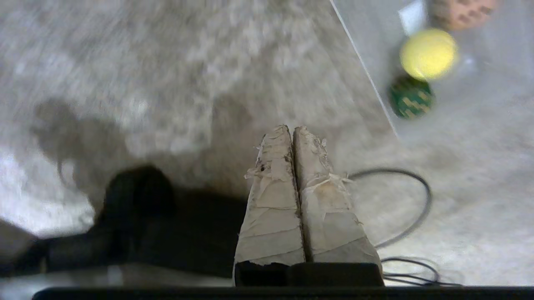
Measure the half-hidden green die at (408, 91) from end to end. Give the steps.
Actual size ≈ 6.2 cm
Edge pixels: (403, 77), (418, 115)
Size in the image = √((418 - 403)² + (115 - 77)²) = 41 px
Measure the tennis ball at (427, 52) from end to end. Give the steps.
Actual size ≈ 6.7 cm
Edge pixels: (411, 36), (446, 71)
Size in the image = √((446 - 411)² + (71 - 36)²) = 49 px
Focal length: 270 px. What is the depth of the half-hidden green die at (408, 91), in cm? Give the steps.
Distance = focal length · actual size / size in the image = 270 · 6.2 / 41 = 40.8 cm
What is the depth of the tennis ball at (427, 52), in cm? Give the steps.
Distance = focal length · actual size / size in the image = 270 · 6.7 / 49 = 36.9 cm
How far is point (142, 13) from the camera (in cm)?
38.7
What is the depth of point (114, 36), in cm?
40.8
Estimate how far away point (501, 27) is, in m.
0.356
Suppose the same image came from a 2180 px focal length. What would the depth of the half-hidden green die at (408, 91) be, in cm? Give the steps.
Distance = focal length · actual size / size in the image = 2180 · 6.2 / 41 = 329.7 cm
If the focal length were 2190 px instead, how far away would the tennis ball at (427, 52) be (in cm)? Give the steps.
Distance = focal length · actual size / size in the image = 2190 · 6.7 / 49 = 299.4 cm
